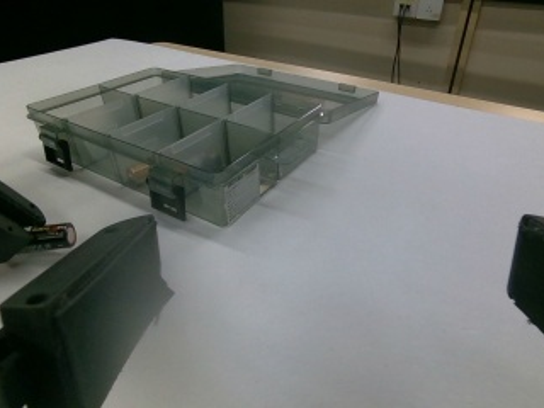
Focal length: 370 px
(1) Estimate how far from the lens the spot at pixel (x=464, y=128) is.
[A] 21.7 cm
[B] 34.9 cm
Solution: [B]
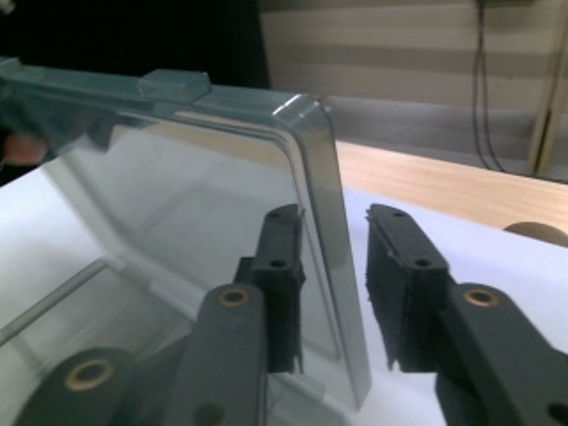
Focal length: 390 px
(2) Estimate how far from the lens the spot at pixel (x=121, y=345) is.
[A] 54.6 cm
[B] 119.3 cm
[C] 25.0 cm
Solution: [C]
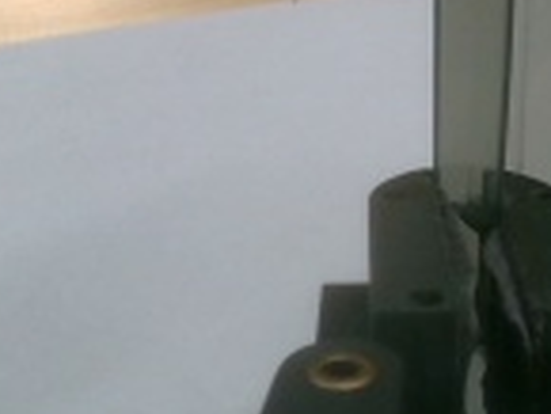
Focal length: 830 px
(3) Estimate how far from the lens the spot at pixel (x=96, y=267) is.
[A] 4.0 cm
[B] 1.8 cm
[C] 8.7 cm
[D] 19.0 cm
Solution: [D]
